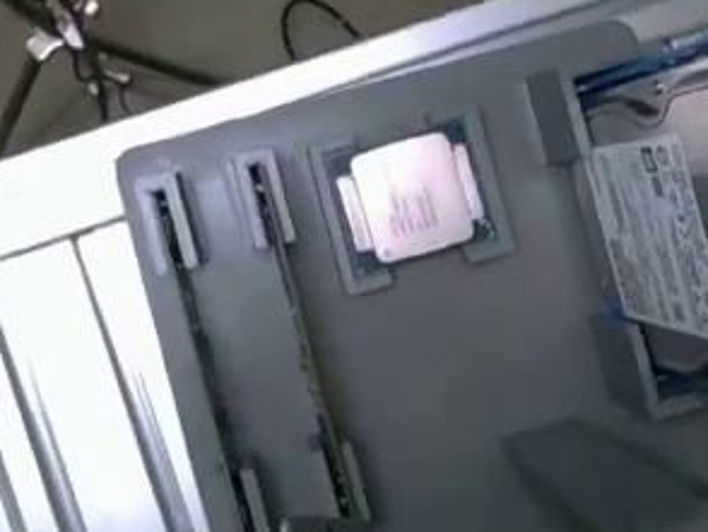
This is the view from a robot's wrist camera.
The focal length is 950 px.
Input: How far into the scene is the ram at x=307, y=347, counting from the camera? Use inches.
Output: Roughly 14.1 in.
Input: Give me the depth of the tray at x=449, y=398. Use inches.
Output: Roughly 14.6 in.
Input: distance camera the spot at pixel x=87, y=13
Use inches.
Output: Roughly 32.3 in.
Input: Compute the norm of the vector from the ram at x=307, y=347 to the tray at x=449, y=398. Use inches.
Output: Roughly 2.3 in.
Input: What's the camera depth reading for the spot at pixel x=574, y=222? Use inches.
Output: Roughly 14.7 in.
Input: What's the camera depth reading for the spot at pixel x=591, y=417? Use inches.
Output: Roughly 14.9 in.
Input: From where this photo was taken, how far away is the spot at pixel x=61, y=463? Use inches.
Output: Roughly 14.5 in.
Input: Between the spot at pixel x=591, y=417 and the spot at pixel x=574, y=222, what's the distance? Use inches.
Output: Roughly 2.9 in.
